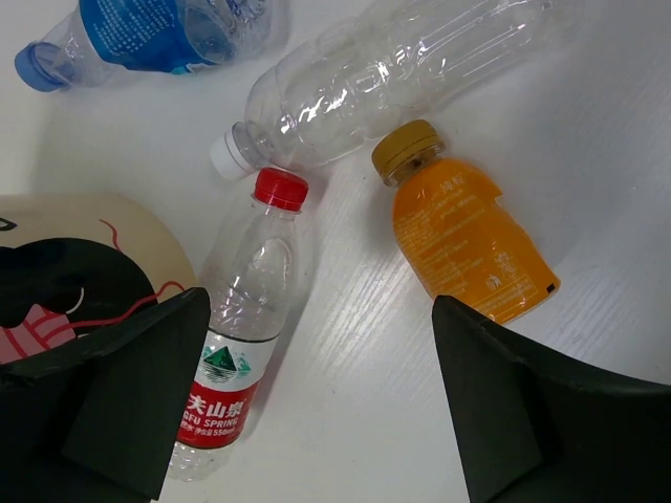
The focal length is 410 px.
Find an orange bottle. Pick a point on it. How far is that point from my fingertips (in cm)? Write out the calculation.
Where the fingertips would meet: at (318, 301), depth ≈ 14.9 cm
Orange bottle: at (467, 236), depth ≈ 20.5 cm
Forward = object depth - fingertip depth = 20.5 - 14.9 = 5.6 cm
Right of the fingertips ≈ 7.2 cm
Down from the fingertips ≈ -2.6 cm
Distance = sqrt(forward^2 + right^2 + down^2) = sqrt(5.6^2 + 7.2^2 + (-2.6)^2) = 9.5 cm
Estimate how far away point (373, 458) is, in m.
0.301
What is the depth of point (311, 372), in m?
0.305
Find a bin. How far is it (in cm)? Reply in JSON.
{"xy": [95, 224], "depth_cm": 27.3}
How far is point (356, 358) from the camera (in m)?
0.293
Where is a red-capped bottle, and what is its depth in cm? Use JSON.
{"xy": [246, 315], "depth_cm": 25.5}
